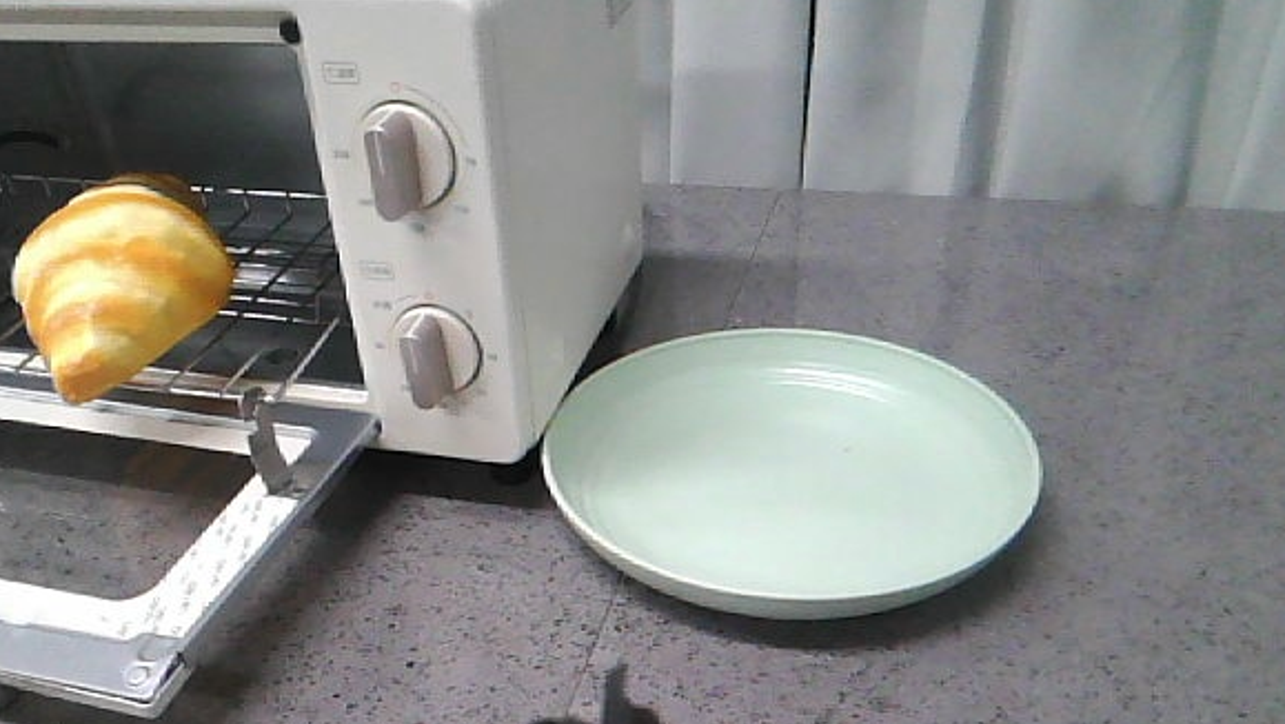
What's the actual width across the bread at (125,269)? About 7.7cm, judging by the image.
